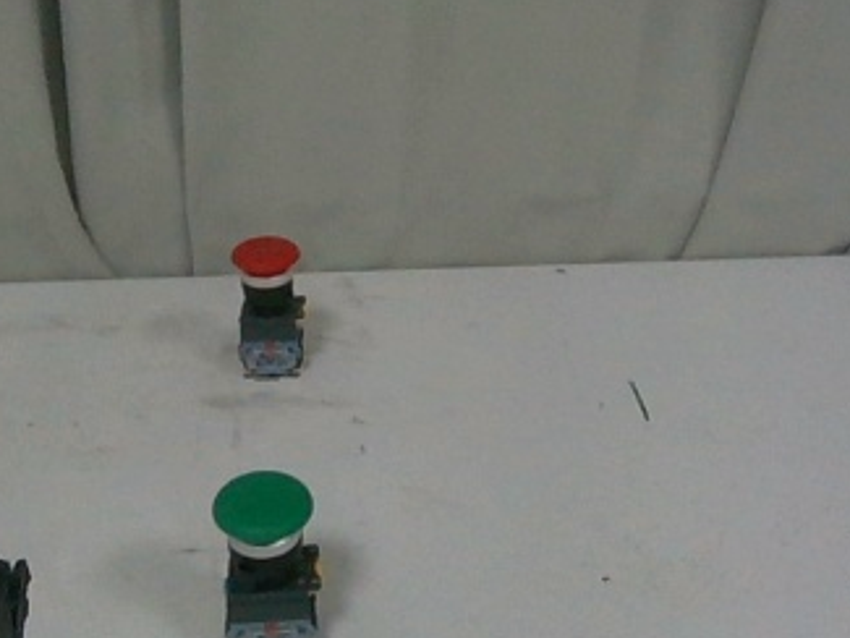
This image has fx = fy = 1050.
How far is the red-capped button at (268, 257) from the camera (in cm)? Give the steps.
Physical span: about 3.6 cm
Endpoints: (234, 257), (299, 257)
Span in pixels = 299 - 234 = 65 px
Distance = focal length * physical span / span in pixels = 1050 * 3.6 / 65 = 58.2 cm
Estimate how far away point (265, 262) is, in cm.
57.3
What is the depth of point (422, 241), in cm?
69.9
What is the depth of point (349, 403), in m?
0.583
